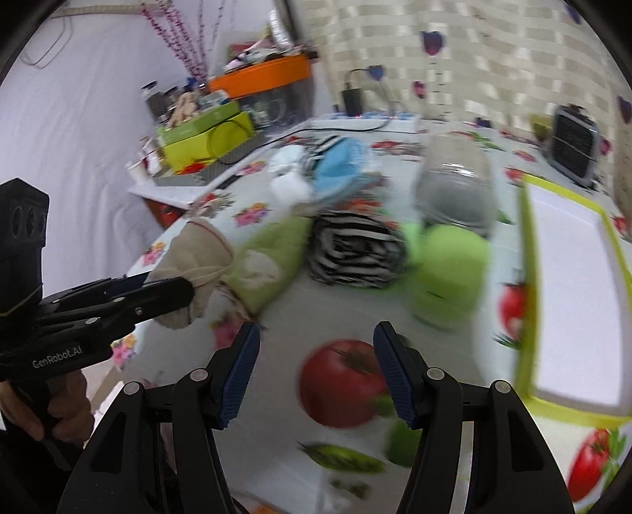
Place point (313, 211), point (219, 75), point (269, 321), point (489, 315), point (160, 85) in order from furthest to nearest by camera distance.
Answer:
point (160, 85) → point (219, 75) → point (313, 211) → point (269, 321) → point (489, 315)

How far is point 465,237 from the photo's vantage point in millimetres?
135

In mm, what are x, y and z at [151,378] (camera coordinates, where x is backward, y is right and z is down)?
(-183, -162, 112)

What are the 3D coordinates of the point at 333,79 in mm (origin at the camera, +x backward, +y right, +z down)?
(-534, 54, -522)

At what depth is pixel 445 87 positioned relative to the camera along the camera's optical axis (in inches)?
15.05

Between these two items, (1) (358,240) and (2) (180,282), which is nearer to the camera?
(2) (180,282)

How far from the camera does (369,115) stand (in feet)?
1.544

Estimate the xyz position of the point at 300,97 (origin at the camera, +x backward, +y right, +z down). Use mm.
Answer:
(-600, -41, -501)

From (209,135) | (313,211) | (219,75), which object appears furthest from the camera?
(219,75)

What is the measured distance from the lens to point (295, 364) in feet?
0.560

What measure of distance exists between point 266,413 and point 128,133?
1145 millimetres

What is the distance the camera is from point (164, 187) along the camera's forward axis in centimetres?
57.7

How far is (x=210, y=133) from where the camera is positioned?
45.5cm

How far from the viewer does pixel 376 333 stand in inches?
4.49

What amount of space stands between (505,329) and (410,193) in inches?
7.68

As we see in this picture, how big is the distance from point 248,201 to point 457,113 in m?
0.524

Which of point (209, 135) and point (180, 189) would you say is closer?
point (209, 135)

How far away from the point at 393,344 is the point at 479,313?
0.118 m

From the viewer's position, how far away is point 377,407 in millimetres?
136

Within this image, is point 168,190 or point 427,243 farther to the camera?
point 168,190

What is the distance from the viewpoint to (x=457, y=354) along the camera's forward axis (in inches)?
5.68

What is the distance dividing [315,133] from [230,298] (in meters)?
0.474

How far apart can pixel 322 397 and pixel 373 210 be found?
0.170 meters
